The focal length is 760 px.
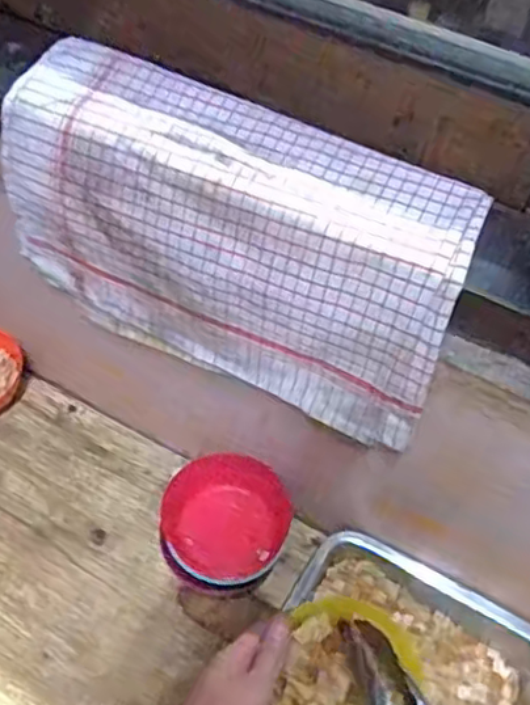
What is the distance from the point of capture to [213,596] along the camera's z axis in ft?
2.373

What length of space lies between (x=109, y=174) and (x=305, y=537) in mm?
408

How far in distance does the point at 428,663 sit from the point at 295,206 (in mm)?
453

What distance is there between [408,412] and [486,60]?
0.767 feet

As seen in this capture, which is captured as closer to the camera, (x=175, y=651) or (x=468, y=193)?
(x=468, y=193)

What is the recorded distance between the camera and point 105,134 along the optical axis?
1.834 ft

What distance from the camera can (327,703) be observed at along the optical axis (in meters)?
0.575

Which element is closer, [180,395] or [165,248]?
[165,248]

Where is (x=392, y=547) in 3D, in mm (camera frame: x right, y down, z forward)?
(121, 185, 727)

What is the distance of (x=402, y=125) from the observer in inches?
21.26

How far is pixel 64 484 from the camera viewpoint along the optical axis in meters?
0.792

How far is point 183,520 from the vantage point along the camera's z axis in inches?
28.48

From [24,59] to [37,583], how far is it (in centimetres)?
47.7

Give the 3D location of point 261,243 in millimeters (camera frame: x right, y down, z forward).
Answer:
(-3, -75, 533)

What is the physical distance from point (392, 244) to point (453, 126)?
9.2cm

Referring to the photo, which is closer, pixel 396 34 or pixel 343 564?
pixel 396 34

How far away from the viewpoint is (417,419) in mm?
560

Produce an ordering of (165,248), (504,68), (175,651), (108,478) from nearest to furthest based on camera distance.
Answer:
(504,68) < (165,248) < (175,651) < (108,478)

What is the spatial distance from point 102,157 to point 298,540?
1.381 feet

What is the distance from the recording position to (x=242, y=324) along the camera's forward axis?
0.582 metres

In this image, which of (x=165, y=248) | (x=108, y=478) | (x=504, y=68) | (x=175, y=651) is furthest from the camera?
(x=108, y=478)

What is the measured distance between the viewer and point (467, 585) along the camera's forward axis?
0.720 m

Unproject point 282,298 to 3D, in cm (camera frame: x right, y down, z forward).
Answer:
(1.2, -3.8, 54.8)
